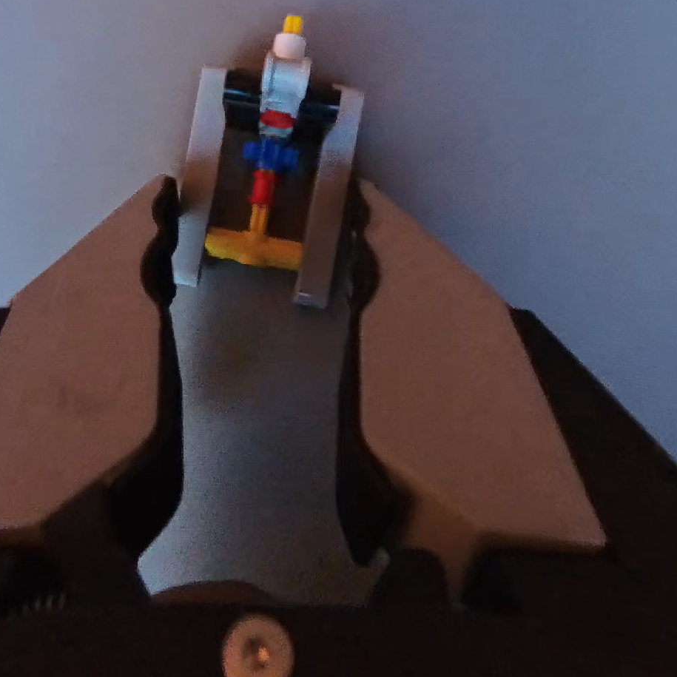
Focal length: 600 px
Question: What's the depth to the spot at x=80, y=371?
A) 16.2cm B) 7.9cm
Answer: B)

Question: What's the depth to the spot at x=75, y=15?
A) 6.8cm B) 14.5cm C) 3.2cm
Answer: B)

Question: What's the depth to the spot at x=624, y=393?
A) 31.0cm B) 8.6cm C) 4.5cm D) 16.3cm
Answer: D)

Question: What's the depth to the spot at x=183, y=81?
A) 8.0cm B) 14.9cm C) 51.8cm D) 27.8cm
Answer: B)

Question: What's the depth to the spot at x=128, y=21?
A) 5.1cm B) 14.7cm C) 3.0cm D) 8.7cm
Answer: B)

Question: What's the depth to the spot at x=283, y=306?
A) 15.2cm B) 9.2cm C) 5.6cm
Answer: A)

